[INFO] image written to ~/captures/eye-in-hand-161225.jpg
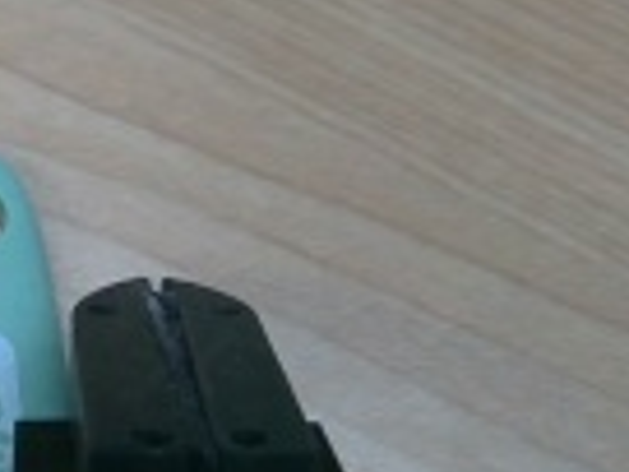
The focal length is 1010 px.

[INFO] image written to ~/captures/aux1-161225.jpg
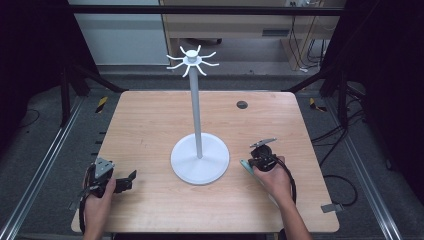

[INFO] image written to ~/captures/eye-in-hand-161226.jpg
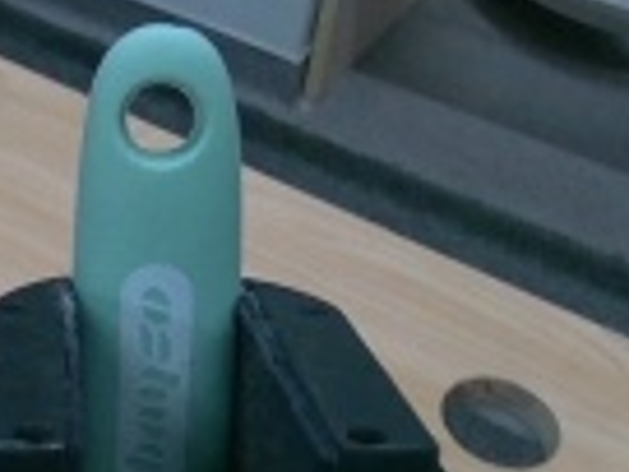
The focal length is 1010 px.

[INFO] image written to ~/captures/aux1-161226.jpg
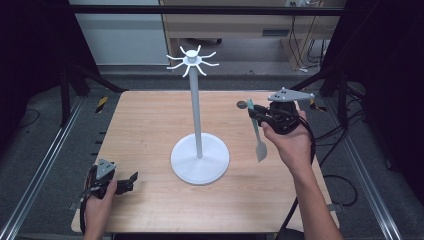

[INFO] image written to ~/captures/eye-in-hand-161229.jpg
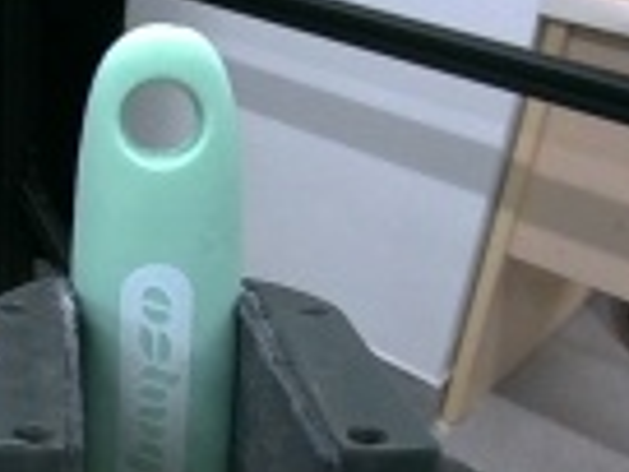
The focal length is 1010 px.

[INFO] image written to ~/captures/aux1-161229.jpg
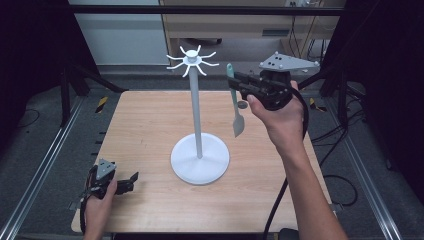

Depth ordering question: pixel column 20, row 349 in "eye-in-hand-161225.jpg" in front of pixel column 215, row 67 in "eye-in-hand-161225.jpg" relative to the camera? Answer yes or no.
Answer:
yes
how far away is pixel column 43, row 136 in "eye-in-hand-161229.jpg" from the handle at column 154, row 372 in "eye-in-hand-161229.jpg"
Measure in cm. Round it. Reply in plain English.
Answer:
That's roughly 162 cm.
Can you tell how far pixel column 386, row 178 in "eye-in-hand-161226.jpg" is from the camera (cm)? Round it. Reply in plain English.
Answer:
Approximately 158 cm.
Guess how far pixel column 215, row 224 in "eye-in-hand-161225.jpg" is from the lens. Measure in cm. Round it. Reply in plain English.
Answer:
Approximately 12 cm.
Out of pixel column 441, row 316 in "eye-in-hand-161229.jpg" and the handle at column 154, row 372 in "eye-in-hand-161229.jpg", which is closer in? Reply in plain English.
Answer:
The handle at column 154, row 372 in "eye-in-hand-161229.jpg" is nearer.
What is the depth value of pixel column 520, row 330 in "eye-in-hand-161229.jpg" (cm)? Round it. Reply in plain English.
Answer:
That's 182 cm.
